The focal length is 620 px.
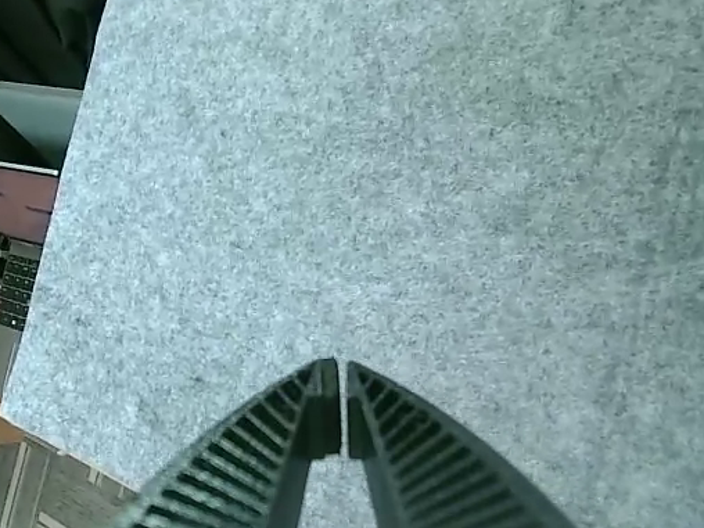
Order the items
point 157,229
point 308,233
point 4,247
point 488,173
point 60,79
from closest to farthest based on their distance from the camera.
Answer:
1. point 488,173
2. point 308,233
3. point 157,229
4. point 60,79
5. point 4,247

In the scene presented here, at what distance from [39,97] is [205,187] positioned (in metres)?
0.433

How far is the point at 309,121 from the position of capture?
0.352m

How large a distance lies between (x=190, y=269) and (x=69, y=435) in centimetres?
14.1

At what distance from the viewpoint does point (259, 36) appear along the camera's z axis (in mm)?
376

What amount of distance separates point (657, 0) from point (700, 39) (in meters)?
0.026

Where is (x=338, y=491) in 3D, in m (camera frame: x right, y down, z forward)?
(-0.007, 0.116, 0.319)

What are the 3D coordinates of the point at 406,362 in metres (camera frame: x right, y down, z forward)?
(0.027, 0.049, 0.309)

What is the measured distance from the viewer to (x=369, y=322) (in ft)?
1.053

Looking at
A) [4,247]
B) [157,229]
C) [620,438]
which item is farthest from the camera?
[4,247]

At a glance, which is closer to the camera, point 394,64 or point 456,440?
point 456,440

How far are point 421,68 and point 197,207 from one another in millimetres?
158

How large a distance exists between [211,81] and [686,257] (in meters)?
0.284

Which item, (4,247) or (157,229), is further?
(4,247)

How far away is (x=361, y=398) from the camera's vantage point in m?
0.122

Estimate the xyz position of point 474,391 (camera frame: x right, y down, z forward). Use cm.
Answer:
(5.8, 6.0, 29.1)

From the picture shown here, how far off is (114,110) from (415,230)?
238mm

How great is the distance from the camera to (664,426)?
0.252 m

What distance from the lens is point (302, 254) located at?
34.5 cm

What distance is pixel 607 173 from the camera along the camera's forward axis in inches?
10.78

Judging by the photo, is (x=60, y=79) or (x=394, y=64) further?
(x=60, y=79)

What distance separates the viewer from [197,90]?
39.5 cm

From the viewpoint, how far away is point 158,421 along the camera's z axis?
380 millimetres
